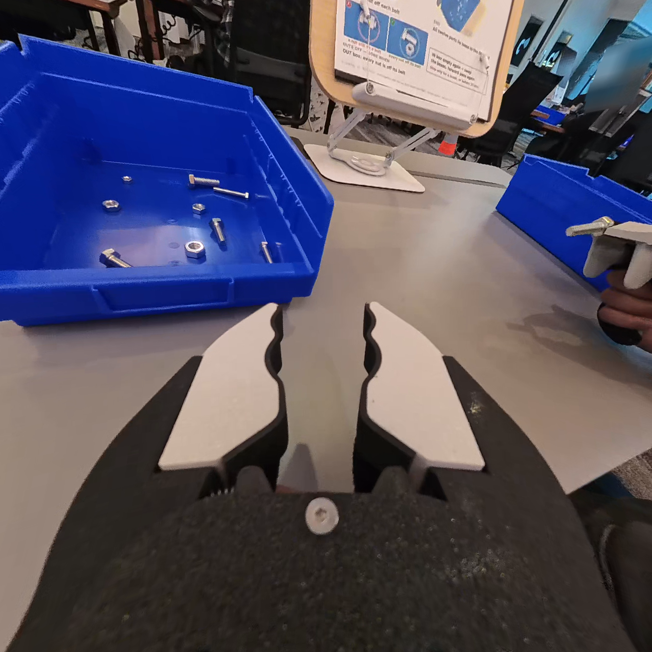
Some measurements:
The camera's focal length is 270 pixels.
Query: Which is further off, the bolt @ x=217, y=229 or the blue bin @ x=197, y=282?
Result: The bolt
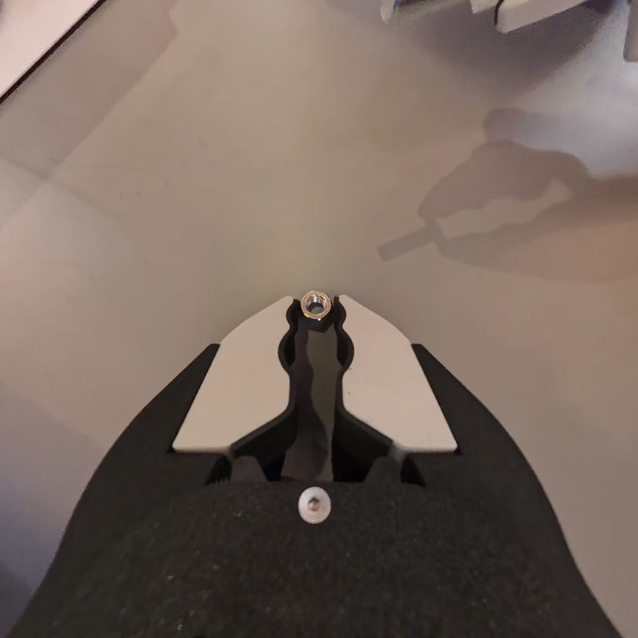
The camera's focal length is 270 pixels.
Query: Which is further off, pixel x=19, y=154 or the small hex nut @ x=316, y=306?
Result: Pixel x=19, y=154
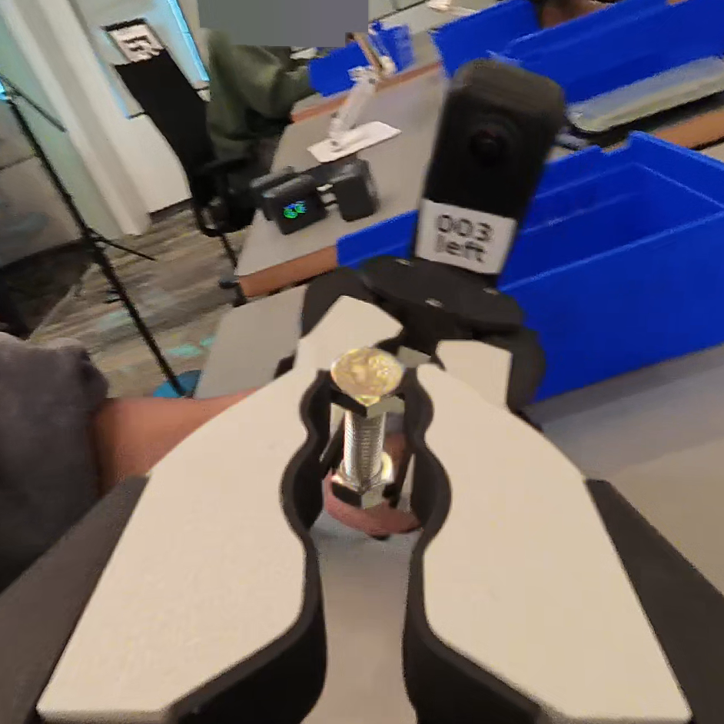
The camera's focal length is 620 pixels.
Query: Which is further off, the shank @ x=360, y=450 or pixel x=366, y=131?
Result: Pixel x=366, y=131
